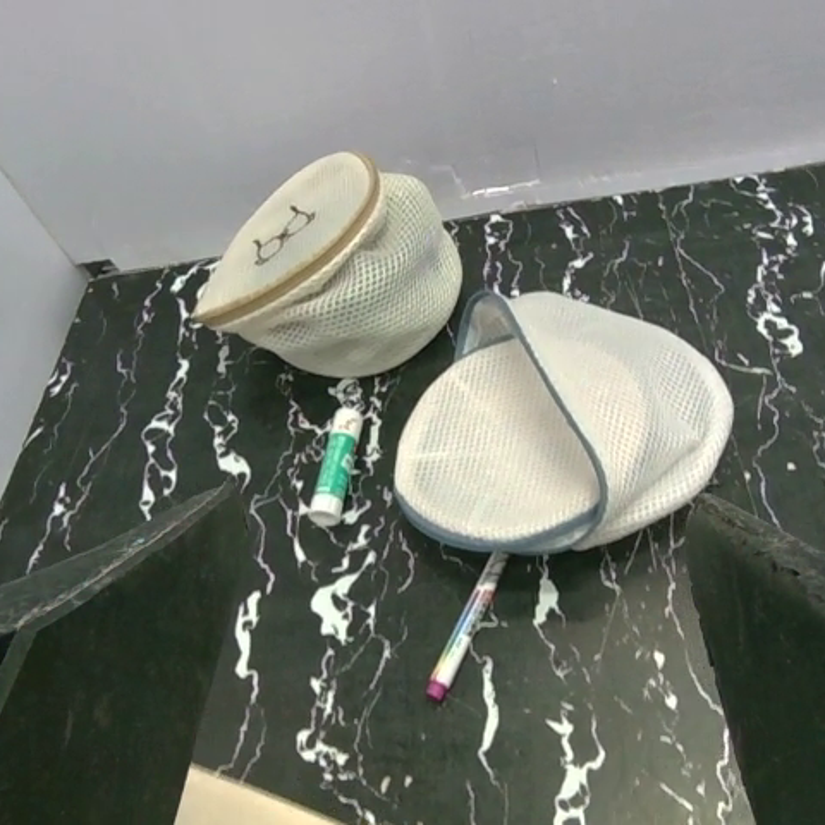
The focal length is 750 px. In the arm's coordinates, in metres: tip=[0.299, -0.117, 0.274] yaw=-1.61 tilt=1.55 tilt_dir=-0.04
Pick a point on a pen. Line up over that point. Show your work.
Pen: at (482, 597)
Where the gripper would land: (548, 801)
Offset right in the picture ≈ -0.030 m
Offset up in the picture ≈ 0.104 m
Picture right, in the arm's axes = (cos(yaw), sin(yaw)) = (cos(-1.61), sin(-1.61)) = (-0.039, -0.999)
Picture up, in the arm's axes = (-sin(yaw), cos(yaw)) = (0.999, -0.039)
Move = offset right · picture right + offset up · picture up = -0.030 · (-0.039, -0.999) + 0.104 · (0.999, -0.039) = (0.105, 0.026) m
New position = tip + move = (0.299, -0.117) + (0.105, 0.026) = (0.404, -0.091) m
Length of the move = √(0.105² + 0.026²) = 0.108 m
Already lined up (within 0.02 m)? 0.108 ≥ 0.02, so no
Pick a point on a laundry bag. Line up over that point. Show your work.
Laundry bag: at (330, 287)
Where the gripper would land: (548, 801)
Offset right in the picture ≈ -0.117 m
Offset up in the picture ≈ 0.289 m
Picture right, in the arm's axes = (cos(yaw), sin(yaw)) = (cos(-1.61), sin(-1.61)) = (-0.039, -0.999)
Picture up, in the arm's axes = (-sin(yaw), cos(yaw)) = (0.999, -0.039)
Move = offset right · picture right + offset up · picture up = -0.117 · (-0.039, -0.999) + 0.289 · (0.999, -0.039) = (0.293, 0.106) m
New position = tip + move = (0.299, -0.117) + (0.293, 0.106) = (0.592, -0.011) m
Length of the move = √(0.293² + 0.106²) = 0.312 m
Already lined up (within 0.02 m)? 0.312 ≥ 0.02, so no
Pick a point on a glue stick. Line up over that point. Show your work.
Glue stick: at (330, 490)
Where the gripper would land: (548, 801)
Offset right in the picture ≈ -0.124 m
Offset up in the picture ≈ 0.178 m
Picture right, in the arm's axes = (cos(yaw), sin(yaw)) = (cos(-1.61), sin(-1.61)) = (-0.039, -0.999)
Picture up, in the arm's axes = (-sin(yaw), cos(yaw)) = (0.999, -0.039)
Move = offset right · picture right + offset up · picture up = -0.124 · (-0.039, -0.999) + 0.178 · (0.999, -0.039) = (0.183, 0.117) m
New position = tip + move = (0.299, -0.117) + (0.183, 0.117) = (0.482, 0.000) m
Length of the move = √(0.183² + 0.117²) = 0.217 m
Already lined up (within 0.02 m)? 0.217 ≥ 0.02, so no
